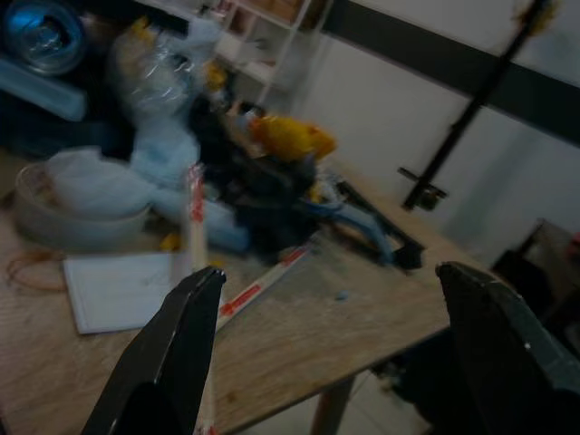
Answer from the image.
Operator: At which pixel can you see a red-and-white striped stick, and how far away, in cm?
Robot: x=262, y=280, 32 cm
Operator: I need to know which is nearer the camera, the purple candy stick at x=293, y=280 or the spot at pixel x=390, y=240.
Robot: No purple candy stick in this image.
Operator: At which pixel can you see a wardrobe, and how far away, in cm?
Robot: Not in the image.
